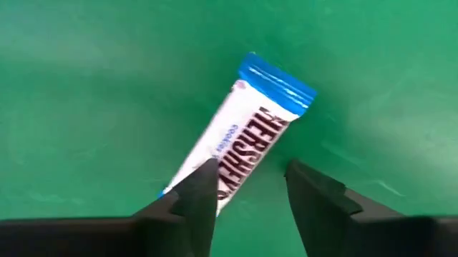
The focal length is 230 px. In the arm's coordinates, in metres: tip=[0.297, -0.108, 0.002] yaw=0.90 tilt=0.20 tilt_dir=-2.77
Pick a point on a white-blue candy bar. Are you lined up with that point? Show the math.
White-blue candy bar: pixel (240, 138)
Going straight down, the gripper lands at: (255, 167)
Gap right in the image ≈ -0.006 m
Gap up in the image ≈ 0.017 m
Image right, in the arm's axes = (cos(yaw), sin(yaw)) = (cos(0.90), sin(0.90)) = (0.622, 0.783)
Image up, in the arm's axes = (-sin(yaw), cos(yaw)) = (-0.783, 0.622)
Move = gap right · image right + gap up · image up = -0.006 · (0.622, 0.783) + 0.017 · (-0.783, 0.622) = (-0.017, 0.006) m
Target = tip + move = (0.297, -0.108) + (-0.017, 0.006) = (0.280, -0.102) m
Distance to move = √((-0.017)² + 0.006²) = 0.018 m
Lined up (within 0.02 m)? 0.018 < 0.02, so yes
